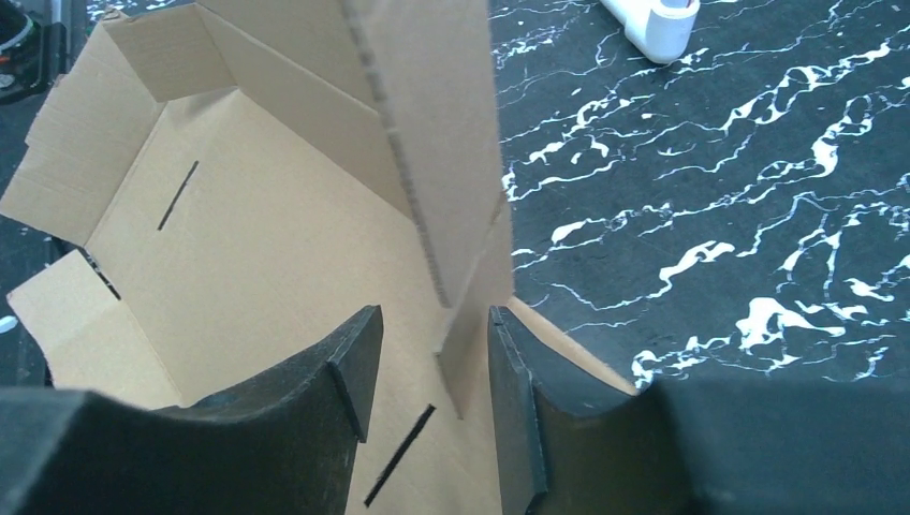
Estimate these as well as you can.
**Question:** Looking at this photo directly, which side of the picture is the white plastic pipe at (658, 20) on, left or right?
**Answer:** Right

**Question:** The cardboard at (260, 163) never gets reached by a sideways scan starting at the image centre if the scan goes which way, right or left?
**Answer:** Right

